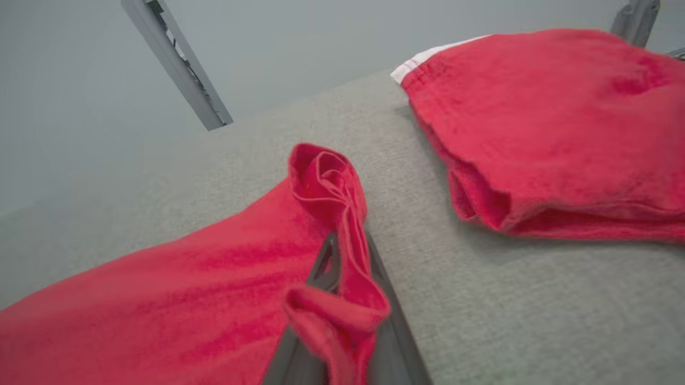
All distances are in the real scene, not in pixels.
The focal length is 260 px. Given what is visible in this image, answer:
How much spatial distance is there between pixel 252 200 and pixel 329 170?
0.232ft

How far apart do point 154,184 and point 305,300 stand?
0.23 metres

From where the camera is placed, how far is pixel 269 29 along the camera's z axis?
0.50m

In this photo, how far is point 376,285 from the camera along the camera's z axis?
0.236 ft

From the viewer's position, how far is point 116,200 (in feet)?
0.74

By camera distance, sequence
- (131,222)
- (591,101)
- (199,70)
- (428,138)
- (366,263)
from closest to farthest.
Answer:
(366,263), (591,101), (428,138), (131,222), (199,70)

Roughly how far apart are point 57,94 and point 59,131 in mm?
85

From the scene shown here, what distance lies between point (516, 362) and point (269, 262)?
0.10 metres

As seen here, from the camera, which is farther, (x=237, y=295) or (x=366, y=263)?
(x=237, y=295)

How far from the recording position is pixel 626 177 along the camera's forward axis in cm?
8.7

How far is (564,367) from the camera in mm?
78

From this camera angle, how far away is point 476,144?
115 millimetres

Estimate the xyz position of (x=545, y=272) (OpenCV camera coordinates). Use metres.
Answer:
(0.078, 0.023, 0.098)

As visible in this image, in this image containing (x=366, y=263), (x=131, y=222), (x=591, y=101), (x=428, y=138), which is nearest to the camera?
(x=366, y=263)

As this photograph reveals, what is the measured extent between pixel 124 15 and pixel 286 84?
29.9cm

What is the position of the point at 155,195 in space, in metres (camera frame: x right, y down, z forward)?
(-0.150, -0.015, 0.212)

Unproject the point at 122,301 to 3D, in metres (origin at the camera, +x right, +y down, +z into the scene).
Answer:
(-0.103, 0.042, 0.121)

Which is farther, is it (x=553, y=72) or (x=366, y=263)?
(x=553, y=72)

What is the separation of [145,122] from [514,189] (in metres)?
0.71

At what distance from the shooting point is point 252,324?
0.10 metres

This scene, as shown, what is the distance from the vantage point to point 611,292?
0.09m

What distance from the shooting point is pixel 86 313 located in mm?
121

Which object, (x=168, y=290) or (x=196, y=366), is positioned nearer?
(x=196, y=366)
